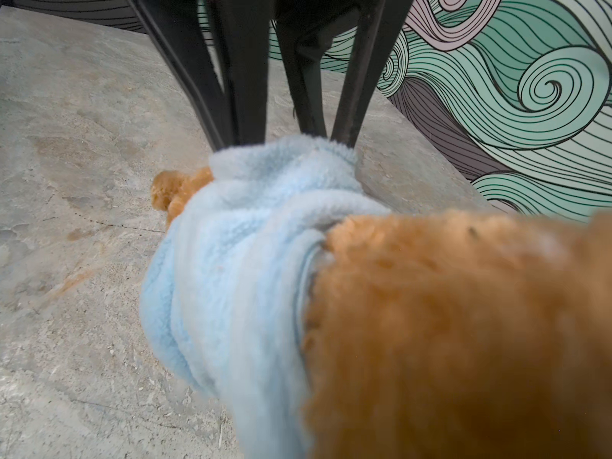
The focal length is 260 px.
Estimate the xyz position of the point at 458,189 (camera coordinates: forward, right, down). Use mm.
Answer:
(480, 300, -74)

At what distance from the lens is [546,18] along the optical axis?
407 millimetres

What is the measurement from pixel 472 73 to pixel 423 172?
0.25 meters

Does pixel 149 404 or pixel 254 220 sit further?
pixel 149 404

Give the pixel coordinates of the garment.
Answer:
[229, 278]

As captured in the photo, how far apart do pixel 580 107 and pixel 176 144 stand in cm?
62.5

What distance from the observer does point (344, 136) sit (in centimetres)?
9.7

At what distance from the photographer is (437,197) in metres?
0.44

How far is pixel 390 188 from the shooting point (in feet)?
1.35

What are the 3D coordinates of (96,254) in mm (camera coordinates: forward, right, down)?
(229, -171, 19)

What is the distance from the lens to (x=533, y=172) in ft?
1.48

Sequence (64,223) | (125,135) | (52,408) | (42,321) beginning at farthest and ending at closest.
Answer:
1. (125,135)
2. (64,223)
3. (42,321)
4. (52,408)

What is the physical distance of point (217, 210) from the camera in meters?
0.08

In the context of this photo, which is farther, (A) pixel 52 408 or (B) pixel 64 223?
(B) pixel 64 223

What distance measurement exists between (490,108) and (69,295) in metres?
0.69

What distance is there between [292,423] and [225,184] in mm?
59

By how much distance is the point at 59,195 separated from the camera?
0.832ft

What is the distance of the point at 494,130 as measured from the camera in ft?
1.64
